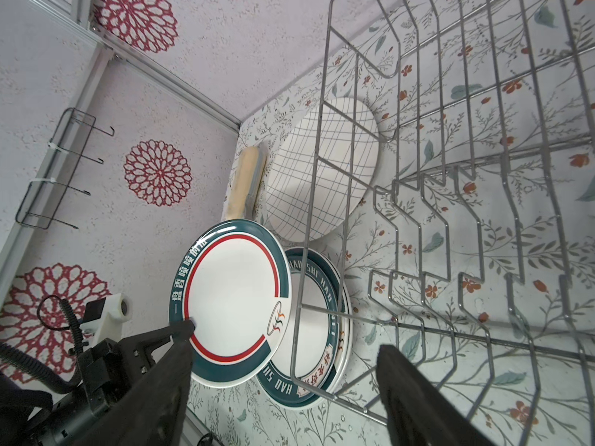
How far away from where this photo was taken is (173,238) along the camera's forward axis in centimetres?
66.3

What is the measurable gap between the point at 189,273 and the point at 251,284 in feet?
0.315

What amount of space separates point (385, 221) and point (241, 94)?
58.1cm

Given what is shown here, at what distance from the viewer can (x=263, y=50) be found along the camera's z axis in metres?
0.577

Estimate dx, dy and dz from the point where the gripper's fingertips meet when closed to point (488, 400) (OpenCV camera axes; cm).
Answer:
(16.6, 9.1, 12.5)

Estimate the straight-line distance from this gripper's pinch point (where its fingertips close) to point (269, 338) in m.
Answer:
0.184

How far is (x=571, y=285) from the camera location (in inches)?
8.07

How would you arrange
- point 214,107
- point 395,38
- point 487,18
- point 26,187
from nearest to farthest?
point 487,18 → point 395,38 → point 26,187 → point 214,107

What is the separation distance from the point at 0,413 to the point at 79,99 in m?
0.559

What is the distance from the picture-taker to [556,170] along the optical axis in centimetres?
22.8

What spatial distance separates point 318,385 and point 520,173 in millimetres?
296

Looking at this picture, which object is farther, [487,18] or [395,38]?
[395,38]

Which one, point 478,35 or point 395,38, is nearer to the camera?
point 478,35

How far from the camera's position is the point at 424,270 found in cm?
28.2

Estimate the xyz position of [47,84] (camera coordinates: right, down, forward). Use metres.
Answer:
(-0.535, -0.278, 0.500)

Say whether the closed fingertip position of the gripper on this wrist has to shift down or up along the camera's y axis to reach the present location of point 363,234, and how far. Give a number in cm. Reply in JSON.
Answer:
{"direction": "up", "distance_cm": 3.4}

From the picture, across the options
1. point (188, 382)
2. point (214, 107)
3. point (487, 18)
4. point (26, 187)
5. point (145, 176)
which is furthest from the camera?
point (214, 107)

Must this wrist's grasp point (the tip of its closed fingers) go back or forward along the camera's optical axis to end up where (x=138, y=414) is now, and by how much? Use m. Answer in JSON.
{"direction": "back", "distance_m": 0.033}

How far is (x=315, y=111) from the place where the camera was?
486mm

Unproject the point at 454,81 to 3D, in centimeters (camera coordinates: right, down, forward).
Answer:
(19.5, -16.5, 31.6)

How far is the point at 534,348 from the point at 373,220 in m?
0.189

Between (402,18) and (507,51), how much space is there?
19.5 cm

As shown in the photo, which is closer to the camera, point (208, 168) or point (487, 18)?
point (487, 18)

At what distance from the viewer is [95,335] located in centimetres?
27.9

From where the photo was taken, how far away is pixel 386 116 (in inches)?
14.84

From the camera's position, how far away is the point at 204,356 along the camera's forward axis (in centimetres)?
29.2

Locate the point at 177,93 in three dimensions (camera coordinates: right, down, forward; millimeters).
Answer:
(-348, -352, 697)
